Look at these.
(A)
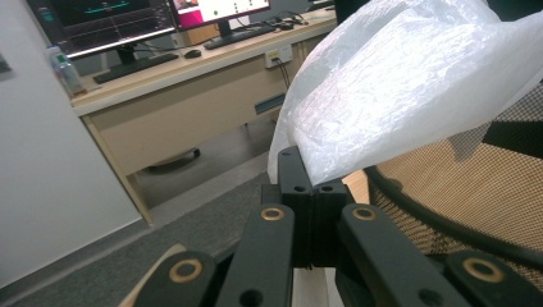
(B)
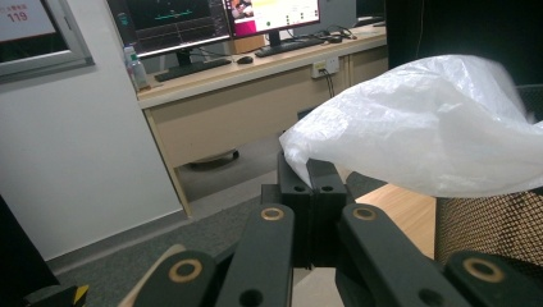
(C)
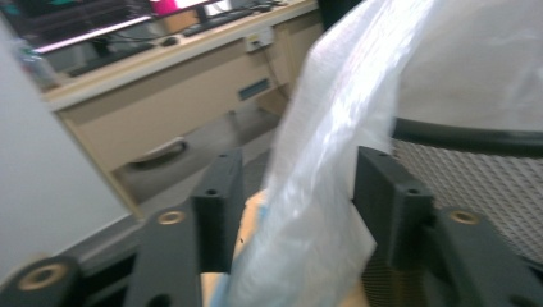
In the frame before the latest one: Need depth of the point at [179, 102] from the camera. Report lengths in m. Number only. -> 1.4
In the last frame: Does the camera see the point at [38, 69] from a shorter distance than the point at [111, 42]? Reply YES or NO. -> YES
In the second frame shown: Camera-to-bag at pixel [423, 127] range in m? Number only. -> 0.1
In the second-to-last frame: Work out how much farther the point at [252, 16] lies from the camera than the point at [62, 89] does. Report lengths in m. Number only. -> 0.6
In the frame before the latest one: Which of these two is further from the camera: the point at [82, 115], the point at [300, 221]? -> point at [82, 115]
